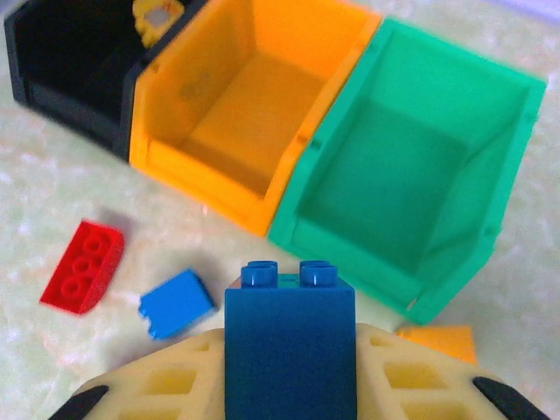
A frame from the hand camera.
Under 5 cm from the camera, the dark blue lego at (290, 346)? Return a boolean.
False
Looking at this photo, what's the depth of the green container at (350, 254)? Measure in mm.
224 mm.
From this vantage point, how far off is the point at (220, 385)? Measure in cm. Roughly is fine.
7 cm.
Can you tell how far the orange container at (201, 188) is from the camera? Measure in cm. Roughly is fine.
25 cm.
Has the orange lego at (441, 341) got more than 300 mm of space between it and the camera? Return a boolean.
False
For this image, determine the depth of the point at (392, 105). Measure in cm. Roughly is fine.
30 cm.
